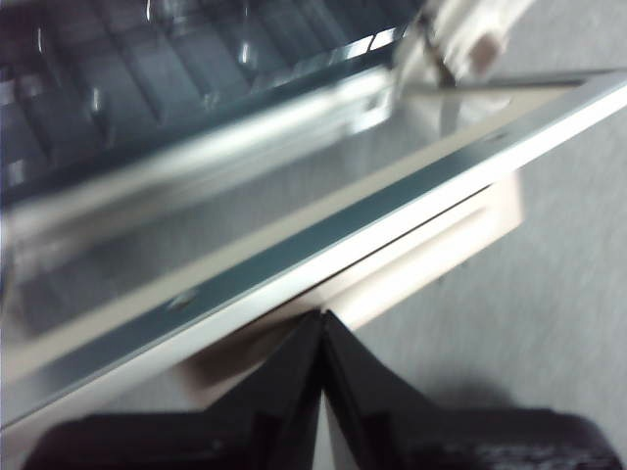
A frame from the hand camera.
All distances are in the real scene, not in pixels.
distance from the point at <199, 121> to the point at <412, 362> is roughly 199 mm
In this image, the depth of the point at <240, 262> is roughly 124 mm.
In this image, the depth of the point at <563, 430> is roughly 54 mm.
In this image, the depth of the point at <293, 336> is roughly 111 mm.
